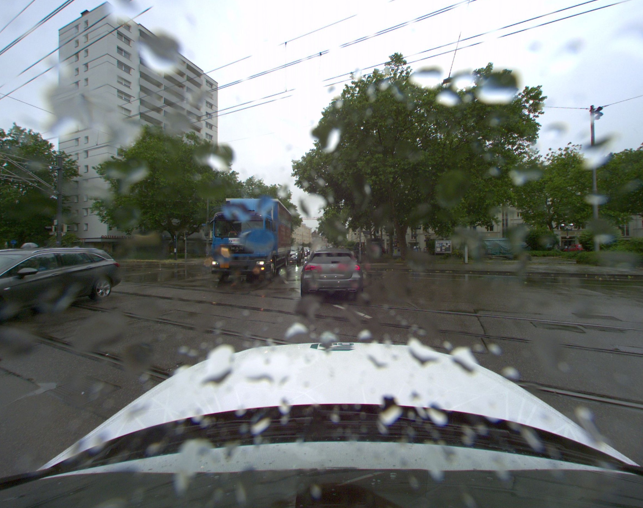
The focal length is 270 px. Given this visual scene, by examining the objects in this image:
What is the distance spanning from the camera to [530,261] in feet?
76.8

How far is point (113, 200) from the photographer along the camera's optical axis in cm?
3713

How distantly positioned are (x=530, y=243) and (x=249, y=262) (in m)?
38.6

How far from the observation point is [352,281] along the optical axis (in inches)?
277

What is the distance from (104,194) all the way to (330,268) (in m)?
52.9

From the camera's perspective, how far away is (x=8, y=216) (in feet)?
140

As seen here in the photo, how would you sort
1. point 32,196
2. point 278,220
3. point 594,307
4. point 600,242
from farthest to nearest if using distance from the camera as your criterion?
point 32,196 > point 600,242 > point 278,220 > point 594,307

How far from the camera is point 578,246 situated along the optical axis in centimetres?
3139

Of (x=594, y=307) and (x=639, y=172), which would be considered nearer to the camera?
(x=594, y=307)

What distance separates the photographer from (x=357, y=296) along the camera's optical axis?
6950 millimetres

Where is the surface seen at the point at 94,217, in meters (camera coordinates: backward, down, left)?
(-50.44, -6.70, 42.14)

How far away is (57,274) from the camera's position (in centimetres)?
643

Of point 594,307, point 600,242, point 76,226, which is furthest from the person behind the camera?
point 76,226

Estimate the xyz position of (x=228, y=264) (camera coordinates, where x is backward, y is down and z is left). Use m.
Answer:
(-11.03, 0.41, 3.78)

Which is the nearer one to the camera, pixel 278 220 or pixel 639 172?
pixel 278 220

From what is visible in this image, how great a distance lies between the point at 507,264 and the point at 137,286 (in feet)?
76.7

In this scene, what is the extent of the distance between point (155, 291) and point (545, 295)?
12243mm

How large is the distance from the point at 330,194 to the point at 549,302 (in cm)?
2387

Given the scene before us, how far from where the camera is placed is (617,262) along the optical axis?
17.6 metres

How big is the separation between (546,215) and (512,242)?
9.58 metres

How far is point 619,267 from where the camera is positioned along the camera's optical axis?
16608 millimetres

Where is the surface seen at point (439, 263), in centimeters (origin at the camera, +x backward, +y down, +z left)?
(-2151, 76, -959)
